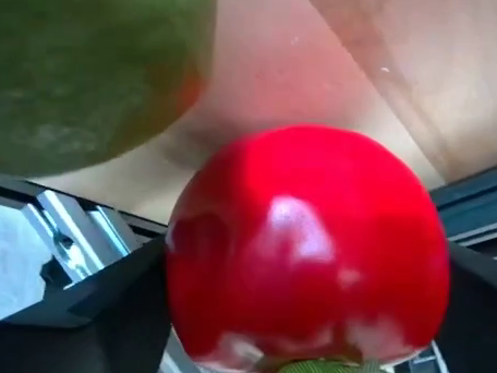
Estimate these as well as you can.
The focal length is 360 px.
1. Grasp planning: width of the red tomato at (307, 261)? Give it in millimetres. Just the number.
63
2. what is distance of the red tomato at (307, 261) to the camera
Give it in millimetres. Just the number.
69
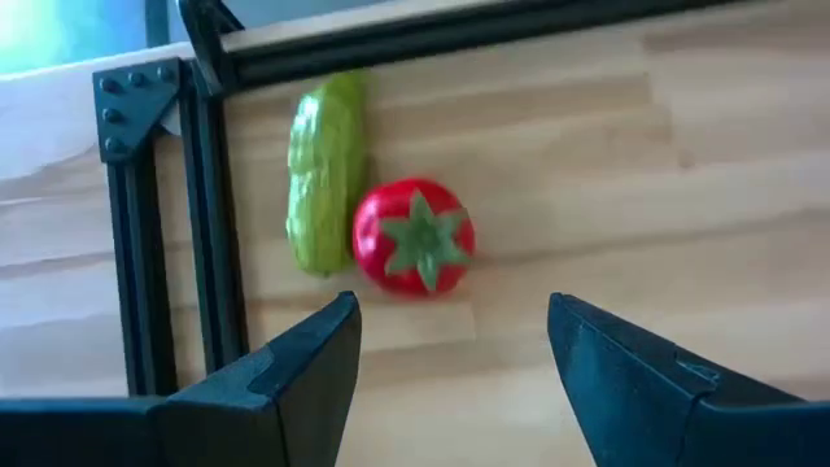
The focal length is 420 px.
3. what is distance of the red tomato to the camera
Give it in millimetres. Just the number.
216
